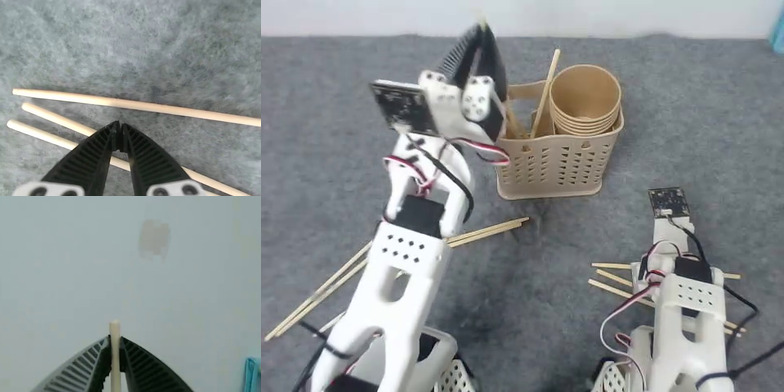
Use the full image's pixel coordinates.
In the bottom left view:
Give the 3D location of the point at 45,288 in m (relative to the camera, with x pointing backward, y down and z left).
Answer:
(-0.353, -0.008, 0.134)

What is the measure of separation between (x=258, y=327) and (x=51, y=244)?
449 millimetres

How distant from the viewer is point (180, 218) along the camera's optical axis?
1.266 feet

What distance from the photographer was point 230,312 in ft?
1.512

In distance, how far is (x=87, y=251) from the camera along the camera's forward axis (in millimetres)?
357

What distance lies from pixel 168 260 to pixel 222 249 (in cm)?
10.7

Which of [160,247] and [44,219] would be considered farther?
[160,247]

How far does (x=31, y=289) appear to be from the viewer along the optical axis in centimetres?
34.8

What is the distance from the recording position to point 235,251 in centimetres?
42.7

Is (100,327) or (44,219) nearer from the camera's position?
(44,219)

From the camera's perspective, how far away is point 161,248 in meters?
0.391

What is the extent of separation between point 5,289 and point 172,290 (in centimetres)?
27.7

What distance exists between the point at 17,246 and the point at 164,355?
1.056ft

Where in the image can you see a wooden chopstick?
(115, 378)

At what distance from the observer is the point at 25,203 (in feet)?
1.038

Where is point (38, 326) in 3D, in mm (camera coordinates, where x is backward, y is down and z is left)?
(-365, 53, 150)

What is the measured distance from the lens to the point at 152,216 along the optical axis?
14.68 inches
